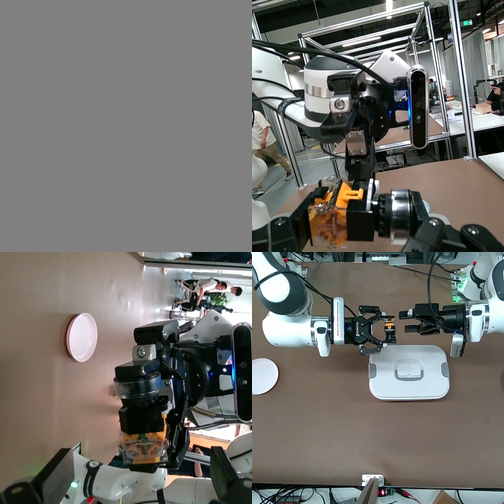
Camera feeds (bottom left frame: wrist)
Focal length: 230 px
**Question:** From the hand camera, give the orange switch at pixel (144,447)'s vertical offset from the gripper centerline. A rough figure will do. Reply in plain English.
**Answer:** Estimate: 9 mm up.

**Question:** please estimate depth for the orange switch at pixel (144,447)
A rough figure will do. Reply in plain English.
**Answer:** Somewhere near 149 mm.

